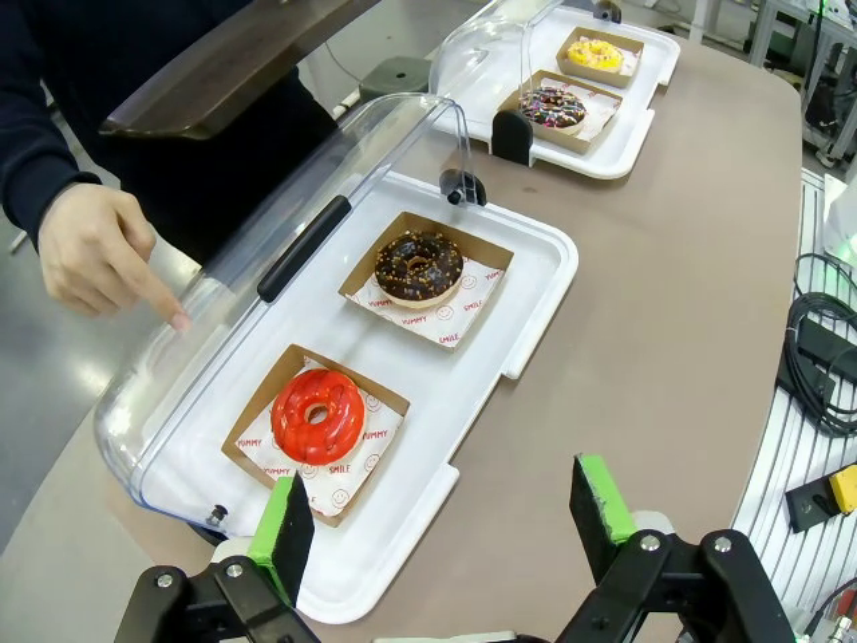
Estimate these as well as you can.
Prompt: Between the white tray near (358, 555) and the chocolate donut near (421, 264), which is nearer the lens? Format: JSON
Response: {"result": "white tray"}

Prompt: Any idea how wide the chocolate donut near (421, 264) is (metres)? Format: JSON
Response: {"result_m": 0.090}

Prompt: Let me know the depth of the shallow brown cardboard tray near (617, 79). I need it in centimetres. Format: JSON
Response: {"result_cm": 64.7}

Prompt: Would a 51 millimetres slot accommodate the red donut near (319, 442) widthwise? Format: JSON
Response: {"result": false}

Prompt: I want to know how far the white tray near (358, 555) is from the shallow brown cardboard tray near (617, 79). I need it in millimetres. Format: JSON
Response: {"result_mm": 733}

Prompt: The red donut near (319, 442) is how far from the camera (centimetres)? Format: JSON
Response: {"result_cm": 41.2}

